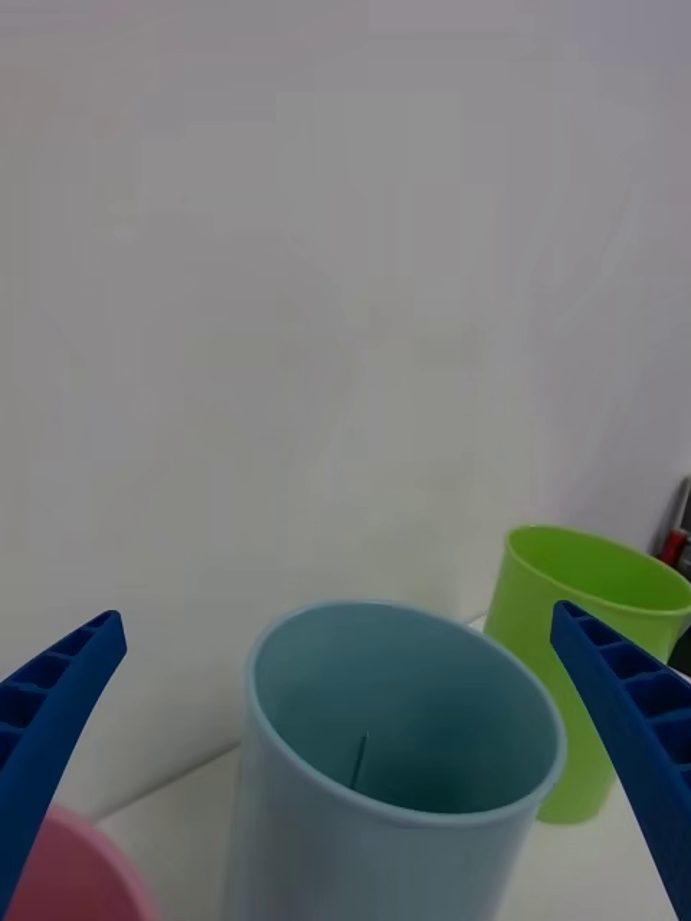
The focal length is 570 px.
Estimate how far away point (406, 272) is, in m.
0.469
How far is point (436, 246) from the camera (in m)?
0.486
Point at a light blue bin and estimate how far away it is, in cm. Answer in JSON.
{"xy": [396, 761], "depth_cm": 38.7}
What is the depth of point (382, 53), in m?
0.389
